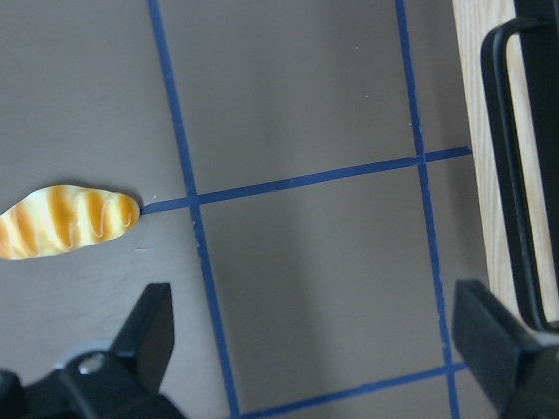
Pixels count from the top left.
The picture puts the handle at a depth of 27.3 cm.
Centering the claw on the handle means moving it 13.7 cm to the right and 10.3 cm up.
